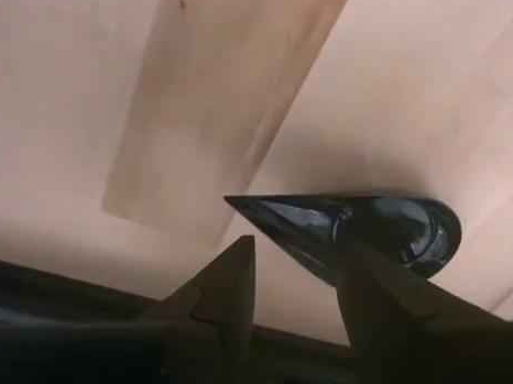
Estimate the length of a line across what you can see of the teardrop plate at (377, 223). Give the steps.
Actual size ≈ 7.1 cm
Opposite edges: (272, 240), (460, 237)
Size in the image = √((460 − 272)² + (240 − 237)²) = 188 px
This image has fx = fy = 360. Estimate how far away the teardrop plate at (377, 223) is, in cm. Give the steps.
Depth = focal length × actual size / size in the image = 360 × 7.1 / 188 = 13.6 cm
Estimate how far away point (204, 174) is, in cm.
12.2
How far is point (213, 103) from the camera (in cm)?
10.9
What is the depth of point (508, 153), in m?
0.126
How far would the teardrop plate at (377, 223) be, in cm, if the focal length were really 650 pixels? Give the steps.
Depth = focal length × actual size / size in the image = 650 × 7.1 / 188 = 24.5 cm
